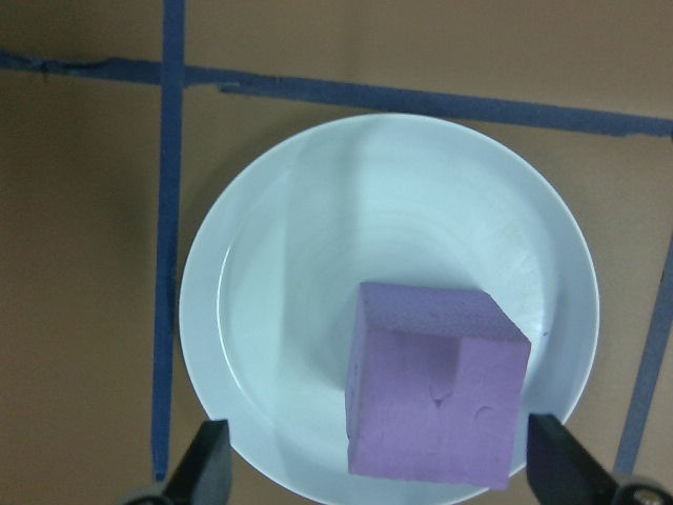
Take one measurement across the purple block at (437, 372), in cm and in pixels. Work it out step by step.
Physical size: about 8.2 cm
Endpoints: (423, 481), (448, 288)
Size in the image = sqrt((448 - 423)^2 + (481 - 288)^2) = 195 px
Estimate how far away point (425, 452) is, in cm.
17.7
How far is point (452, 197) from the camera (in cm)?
22.1
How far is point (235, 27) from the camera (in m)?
0.214
